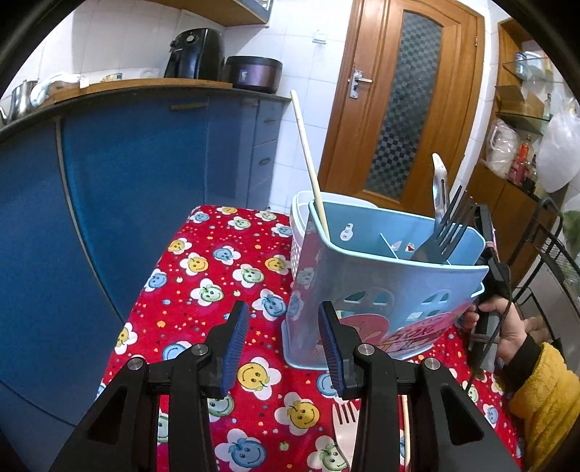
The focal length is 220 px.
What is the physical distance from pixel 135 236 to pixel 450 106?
5.325 ft

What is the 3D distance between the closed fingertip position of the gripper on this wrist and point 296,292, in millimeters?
47

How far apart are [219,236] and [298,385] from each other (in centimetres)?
24.2

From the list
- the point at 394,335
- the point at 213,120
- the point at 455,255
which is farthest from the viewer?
the point at 213,120

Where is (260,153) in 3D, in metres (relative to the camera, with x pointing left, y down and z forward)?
(0.132, -0.504, 1.104)

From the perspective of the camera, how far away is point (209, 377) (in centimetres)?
6.6

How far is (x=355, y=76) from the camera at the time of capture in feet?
3.086

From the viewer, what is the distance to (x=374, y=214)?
0.163 metres

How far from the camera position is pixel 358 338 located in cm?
8.4

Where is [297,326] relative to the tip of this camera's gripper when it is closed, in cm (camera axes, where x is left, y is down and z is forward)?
(-0.9, 2.6, 3.8)

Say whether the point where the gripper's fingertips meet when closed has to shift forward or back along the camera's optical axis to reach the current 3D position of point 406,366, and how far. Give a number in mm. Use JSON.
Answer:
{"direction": "back", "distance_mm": 65}

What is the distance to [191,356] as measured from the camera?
7.3 centimetres

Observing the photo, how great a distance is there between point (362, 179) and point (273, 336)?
1290 millimetres

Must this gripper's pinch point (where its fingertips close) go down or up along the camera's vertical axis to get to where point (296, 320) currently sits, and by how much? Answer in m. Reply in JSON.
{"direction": "down", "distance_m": 0.022}

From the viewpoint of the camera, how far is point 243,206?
114.6 cm

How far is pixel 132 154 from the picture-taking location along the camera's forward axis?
0.377 m

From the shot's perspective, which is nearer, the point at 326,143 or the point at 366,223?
the point at 366,223

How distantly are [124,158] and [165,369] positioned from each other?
48.0 cm

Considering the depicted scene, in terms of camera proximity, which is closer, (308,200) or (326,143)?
(308,200)

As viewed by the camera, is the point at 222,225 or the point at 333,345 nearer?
the point at 333,345

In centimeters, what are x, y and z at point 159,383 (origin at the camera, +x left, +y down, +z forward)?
(4.6, 4.9, 6.1)

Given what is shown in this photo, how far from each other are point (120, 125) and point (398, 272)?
1.680ft

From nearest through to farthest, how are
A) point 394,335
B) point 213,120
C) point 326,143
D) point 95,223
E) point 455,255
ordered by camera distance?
point 394,335 < point 455,255 < point 95,223 < point 213,120 < point 326,143

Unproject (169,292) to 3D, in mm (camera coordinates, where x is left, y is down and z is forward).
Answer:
(136, 51, 234)

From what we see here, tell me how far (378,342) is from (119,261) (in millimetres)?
557

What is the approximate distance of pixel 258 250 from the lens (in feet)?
1.060

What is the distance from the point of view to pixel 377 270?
0.373 ft
